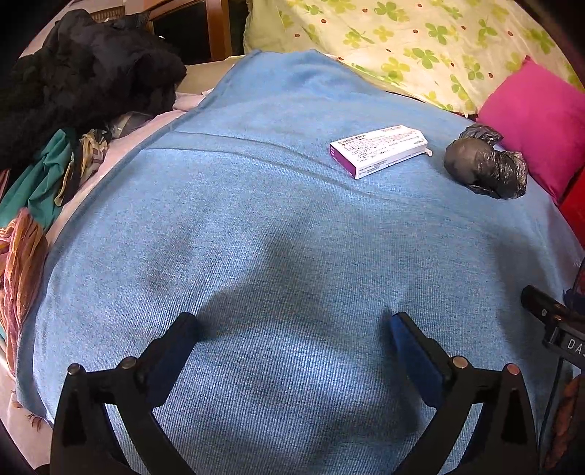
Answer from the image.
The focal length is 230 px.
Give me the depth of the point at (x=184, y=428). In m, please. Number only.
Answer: 0.072
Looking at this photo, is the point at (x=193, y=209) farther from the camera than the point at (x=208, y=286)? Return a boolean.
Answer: true
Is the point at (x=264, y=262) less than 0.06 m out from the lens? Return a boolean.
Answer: false
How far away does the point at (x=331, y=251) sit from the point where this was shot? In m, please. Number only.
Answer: 0.131
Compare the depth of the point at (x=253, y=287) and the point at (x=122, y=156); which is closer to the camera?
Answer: point at (x=253, y=287)
